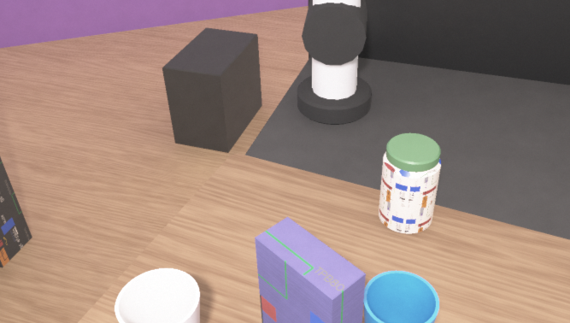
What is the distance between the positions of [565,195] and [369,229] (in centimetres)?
28.7

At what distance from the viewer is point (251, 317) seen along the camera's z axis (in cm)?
63.8

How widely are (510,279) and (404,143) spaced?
0.662ft

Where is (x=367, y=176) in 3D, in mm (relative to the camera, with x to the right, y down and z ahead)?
(120, 22, 831)

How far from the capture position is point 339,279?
44.3 centimetres

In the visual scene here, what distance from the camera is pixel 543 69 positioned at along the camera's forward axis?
1.025 m

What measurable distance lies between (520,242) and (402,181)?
17.9 cm

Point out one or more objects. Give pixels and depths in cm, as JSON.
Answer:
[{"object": "cup", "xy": [161, 310], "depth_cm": 59.5}, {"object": "jar", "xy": [409, 183], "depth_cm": 67.6}]

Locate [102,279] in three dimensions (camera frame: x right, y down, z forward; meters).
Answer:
(-0.559, 0.362, 1.794)

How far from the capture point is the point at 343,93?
936 millimetres

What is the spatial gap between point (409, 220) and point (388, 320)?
178 millimetres

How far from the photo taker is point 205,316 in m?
0.642

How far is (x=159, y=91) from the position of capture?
2712 mm

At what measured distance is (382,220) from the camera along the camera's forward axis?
0.740 metres

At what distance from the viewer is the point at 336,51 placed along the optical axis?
871 millimetres
